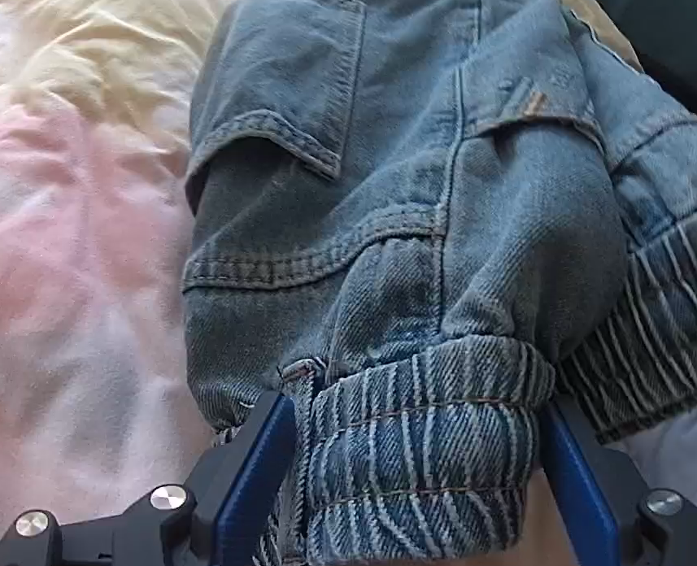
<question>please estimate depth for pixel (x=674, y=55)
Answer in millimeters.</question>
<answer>1390 mm.</answer>
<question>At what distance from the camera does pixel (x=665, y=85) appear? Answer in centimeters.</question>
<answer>143.8 cm.</answer>
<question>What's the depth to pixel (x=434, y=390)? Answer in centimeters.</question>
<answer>10.5 cm.</answer>
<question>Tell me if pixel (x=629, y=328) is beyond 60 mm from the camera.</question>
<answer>Yes.</answer>
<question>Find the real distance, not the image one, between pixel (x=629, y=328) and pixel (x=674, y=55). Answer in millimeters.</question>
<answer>1871 mm.</answer>
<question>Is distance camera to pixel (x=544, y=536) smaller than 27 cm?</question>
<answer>Yes.</answer>
